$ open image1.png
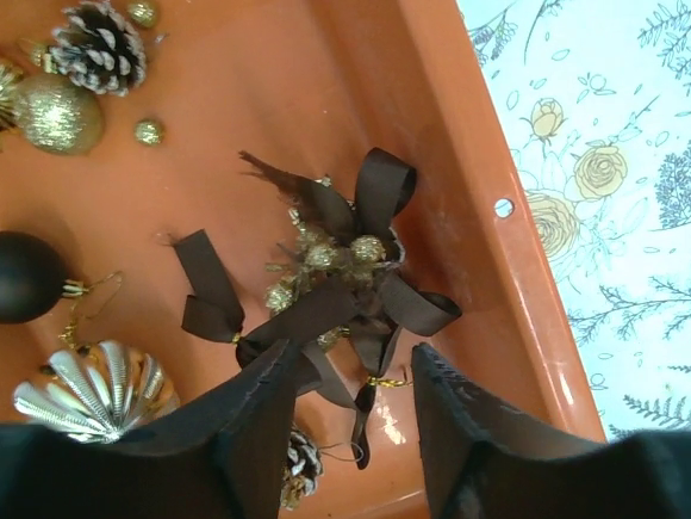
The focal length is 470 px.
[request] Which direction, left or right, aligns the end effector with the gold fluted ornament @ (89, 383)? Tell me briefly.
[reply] Left, no doubt.
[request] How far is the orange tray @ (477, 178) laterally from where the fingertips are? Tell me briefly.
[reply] Just about 0.038 m right.
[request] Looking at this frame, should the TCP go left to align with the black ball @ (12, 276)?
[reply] Yes
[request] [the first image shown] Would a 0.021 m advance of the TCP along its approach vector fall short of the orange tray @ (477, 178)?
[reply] Yes
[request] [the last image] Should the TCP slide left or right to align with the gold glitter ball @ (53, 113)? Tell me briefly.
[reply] Confirmed: left.
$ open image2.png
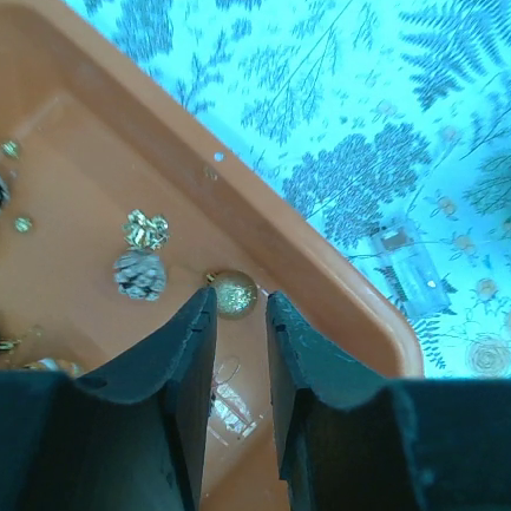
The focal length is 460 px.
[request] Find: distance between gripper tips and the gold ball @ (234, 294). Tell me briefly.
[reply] Approximately 0.207 m.
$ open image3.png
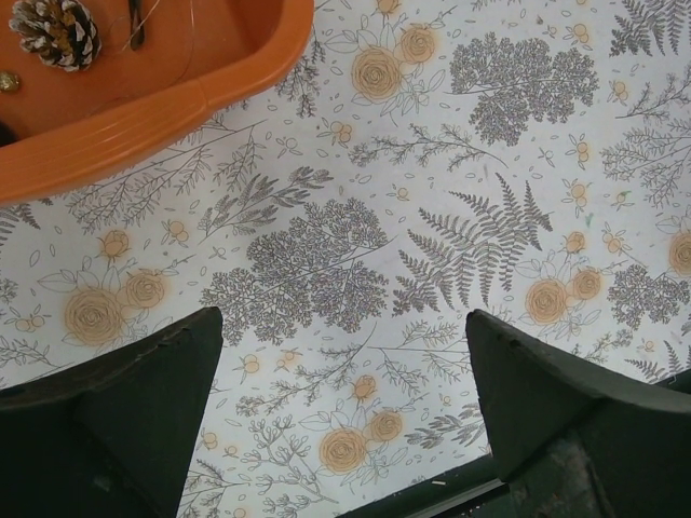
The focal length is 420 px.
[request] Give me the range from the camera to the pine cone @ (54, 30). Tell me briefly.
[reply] It's roughly 0.247 m from the lens.
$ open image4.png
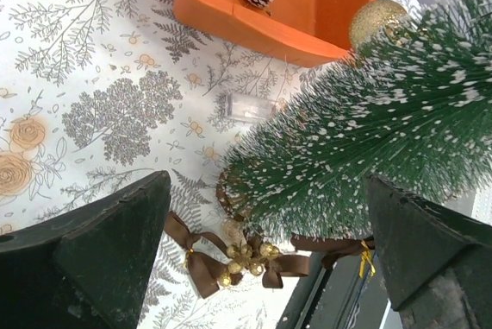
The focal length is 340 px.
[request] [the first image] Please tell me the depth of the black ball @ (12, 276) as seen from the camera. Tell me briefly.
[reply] The black ball @ (12, 276) sits about 0.222 m away.
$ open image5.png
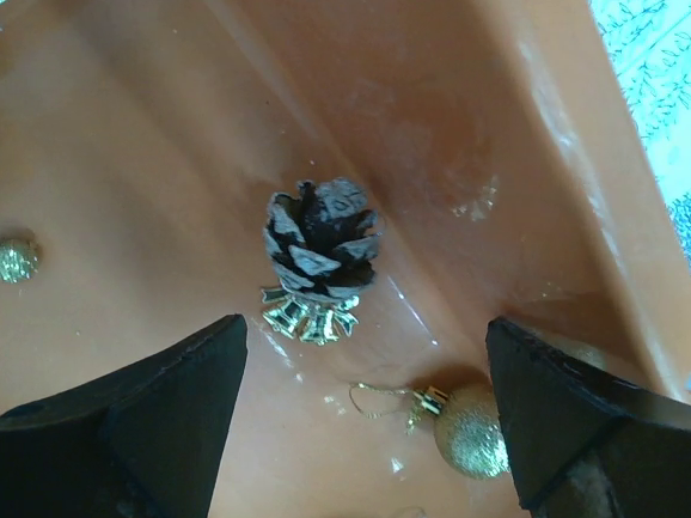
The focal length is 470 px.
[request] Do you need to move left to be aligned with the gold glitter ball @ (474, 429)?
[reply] No
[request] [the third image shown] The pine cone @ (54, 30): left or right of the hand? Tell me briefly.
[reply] Should be left.
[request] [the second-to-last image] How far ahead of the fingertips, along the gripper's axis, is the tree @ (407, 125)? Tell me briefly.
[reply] 0.012 m or so.
